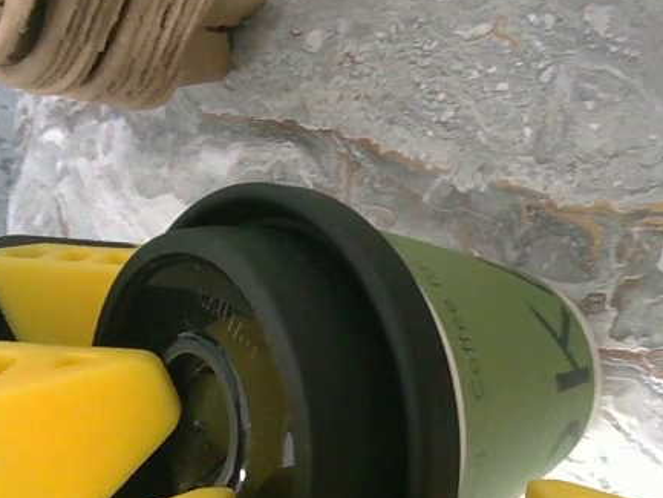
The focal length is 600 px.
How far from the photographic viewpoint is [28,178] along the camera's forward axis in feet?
1.621

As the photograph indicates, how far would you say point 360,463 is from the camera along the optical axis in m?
0.082

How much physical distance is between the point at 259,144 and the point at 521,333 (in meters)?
0.195

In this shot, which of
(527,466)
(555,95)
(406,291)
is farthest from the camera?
(555,95)

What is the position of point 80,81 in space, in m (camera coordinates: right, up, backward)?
(-0.099, 0.066, -0.248)

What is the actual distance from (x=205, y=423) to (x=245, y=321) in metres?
0.024

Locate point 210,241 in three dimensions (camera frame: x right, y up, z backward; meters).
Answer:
(-0.019, 0.001, -0.097)

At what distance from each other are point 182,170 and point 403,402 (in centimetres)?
27.2

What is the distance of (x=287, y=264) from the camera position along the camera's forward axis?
0.092 m

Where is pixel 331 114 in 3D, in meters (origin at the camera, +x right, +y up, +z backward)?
(0.000, 0.056, -0.256)

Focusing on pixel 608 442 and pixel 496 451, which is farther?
pixel 608 442

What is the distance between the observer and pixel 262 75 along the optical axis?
29.0cm

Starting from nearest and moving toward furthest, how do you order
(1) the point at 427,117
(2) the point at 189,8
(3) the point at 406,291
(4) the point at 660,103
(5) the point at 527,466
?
1. (3) the point at 406,291
2. (5) the point at 527,466
3. (4) the point at 660,103
4. (1) the point at 427,117
5. (2) the point at 189,8

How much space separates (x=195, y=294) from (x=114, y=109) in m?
0.329

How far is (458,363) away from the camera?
0.095 m

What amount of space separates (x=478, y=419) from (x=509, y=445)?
16 mm

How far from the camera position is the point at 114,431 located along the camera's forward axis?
0.102 metres

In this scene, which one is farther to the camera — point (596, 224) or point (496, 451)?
point (596, 224)

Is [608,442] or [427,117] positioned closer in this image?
[608,442]

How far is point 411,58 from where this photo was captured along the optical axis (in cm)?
22.8

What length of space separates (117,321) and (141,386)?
0.021 meters

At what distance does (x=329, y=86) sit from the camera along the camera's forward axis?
258 mm

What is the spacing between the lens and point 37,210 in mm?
479
